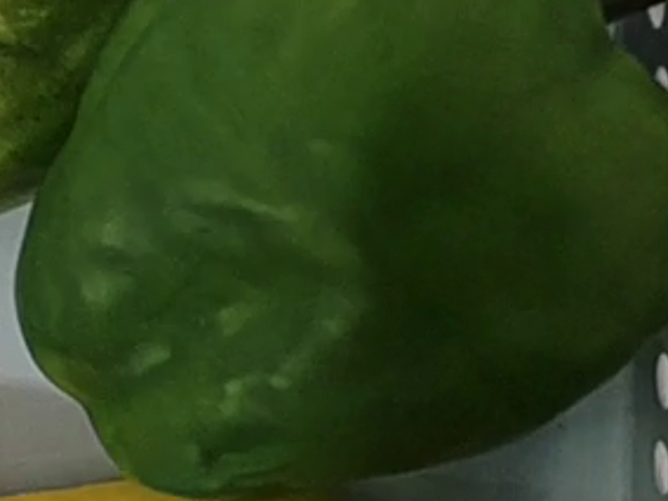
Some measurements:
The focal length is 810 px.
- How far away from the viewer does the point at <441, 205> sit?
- Somewhere near 76 millimetres.
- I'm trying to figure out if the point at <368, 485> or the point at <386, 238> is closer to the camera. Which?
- Going with the point at <386, 238>.
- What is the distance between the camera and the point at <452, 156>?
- It's 75 millimetres away.
